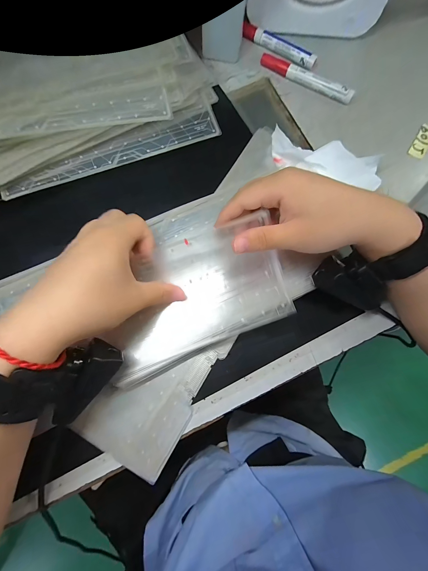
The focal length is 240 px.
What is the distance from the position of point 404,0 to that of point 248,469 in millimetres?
743

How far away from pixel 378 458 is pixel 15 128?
158.3 centimetres

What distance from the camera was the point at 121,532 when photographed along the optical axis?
41.2 cm

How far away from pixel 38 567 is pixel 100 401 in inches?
50.17

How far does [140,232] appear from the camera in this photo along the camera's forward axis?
222 millimetres

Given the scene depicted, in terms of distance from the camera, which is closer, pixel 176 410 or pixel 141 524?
pixel 176 410

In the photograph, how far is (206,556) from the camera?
268 millimetres

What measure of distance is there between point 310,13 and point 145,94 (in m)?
0.282

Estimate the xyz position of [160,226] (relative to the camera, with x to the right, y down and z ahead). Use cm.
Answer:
(-6.0, -6.6, 27.0)

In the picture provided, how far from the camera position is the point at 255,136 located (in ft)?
1.063

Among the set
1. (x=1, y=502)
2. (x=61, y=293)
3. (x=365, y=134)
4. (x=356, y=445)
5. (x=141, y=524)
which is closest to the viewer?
(x=61, y=293)

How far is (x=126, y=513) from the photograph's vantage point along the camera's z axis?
41.0cm

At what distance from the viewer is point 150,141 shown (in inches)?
12.02

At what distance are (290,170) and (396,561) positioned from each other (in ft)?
1.044

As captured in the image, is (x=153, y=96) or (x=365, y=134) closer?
(x=153, y=96)

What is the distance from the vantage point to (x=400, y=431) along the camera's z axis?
1036 mm

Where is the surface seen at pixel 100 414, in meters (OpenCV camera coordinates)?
(-0.121, 0.137, 0.256)

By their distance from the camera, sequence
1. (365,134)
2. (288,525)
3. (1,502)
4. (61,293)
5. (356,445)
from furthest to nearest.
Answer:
1. (356,445)
2. (365,134)
3. (288,525)
4. (1,502)
5. (61,293)

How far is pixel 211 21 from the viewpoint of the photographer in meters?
0.330

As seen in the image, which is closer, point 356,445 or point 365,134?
point 365,134

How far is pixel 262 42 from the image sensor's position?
0.359 m

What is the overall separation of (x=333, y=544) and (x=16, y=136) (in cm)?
52.0

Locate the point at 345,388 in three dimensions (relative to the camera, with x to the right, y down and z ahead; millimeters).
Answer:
(627, 488, 1141)
